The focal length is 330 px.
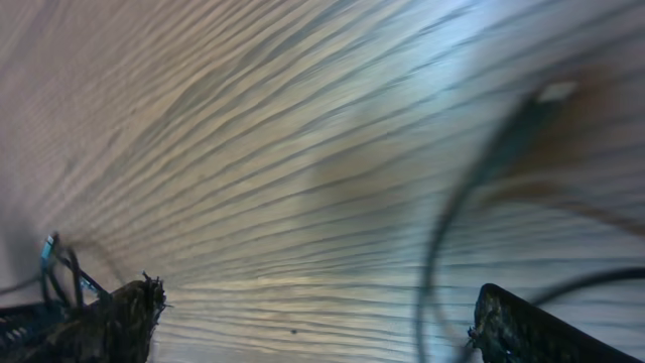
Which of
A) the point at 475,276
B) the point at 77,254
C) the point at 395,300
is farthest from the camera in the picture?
the point at 77,254

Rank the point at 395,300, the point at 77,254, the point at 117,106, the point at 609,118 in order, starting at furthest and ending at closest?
the point at 77,254
the point at 117,106
the point at 395,300
the point at 609,118

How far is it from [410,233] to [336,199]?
0.038m

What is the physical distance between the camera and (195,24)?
0.168 metres

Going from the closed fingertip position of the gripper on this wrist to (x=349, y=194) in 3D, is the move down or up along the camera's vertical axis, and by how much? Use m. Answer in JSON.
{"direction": "up", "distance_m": 0.028}

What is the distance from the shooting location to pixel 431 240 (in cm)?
14.3

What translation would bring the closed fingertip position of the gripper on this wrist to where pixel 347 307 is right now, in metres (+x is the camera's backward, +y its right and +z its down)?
(-0.081, 0.015, 0.034)

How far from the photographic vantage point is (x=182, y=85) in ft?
0.602

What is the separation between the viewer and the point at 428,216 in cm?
14.0

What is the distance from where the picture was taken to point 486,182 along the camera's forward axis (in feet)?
0.412

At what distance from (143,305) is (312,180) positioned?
0.093 meters

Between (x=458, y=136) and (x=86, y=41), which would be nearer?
(x=458, y=136)

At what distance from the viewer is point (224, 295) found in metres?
0.222

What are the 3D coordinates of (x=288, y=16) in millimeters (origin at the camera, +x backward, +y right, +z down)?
(-143, -14, -72)

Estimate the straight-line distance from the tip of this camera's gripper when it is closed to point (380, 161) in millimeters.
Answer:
70

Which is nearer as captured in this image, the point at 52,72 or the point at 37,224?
the point at 52,72

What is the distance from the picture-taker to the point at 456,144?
0.416ft

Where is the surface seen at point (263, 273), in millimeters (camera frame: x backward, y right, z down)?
(-198, -34, 57)

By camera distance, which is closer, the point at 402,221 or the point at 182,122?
the point at 402,221

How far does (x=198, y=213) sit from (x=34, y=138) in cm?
19.3

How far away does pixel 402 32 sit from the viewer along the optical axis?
124 millimetres

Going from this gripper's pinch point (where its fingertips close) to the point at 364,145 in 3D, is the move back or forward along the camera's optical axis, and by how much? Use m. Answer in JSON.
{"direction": "forward", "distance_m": 0.049}

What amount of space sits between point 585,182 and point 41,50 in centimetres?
33.5

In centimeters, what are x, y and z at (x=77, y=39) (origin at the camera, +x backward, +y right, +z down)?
(-21.5, -16.1, -9.3)

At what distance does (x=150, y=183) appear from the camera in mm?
224

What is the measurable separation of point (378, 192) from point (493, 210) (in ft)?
0.153

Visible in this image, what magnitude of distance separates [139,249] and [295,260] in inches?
5.77
